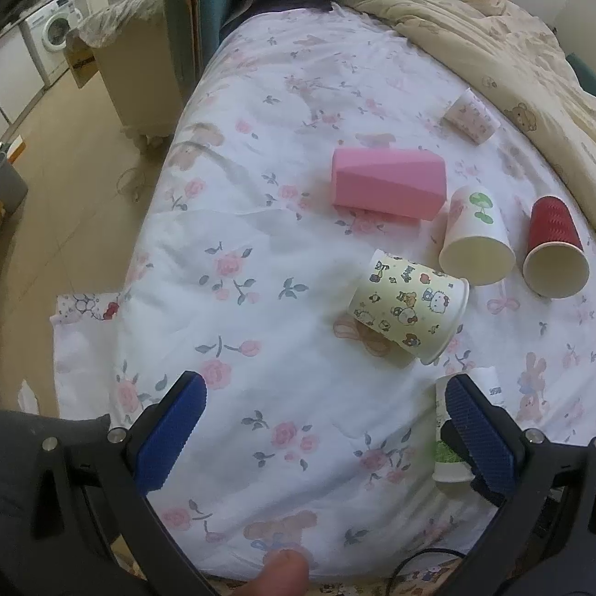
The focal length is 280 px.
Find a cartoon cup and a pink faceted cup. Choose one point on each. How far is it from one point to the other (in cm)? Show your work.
Cartoon cup: pixel (408, 305), depth ≈ 17.3 cm
Pink faceted cup: pixel (388, 184), depth ≈ 21.3 cm
Difference across the image ≈ 9.6 cm
Depth difference = 21.3 − 17.3 = 4.0 cm
Total distance = √(difference across the image² + depth difference²) = √(9.6² + 4.0²) = 10.4 cm
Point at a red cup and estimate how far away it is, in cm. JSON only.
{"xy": [553, 248], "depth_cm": 22.0}
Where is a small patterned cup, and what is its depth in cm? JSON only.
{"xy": [470, 115], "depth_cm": 29.8}
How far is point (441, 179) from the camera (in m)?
0.210
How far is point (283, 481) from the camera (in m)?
0.161
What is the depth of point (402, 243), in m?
0.249
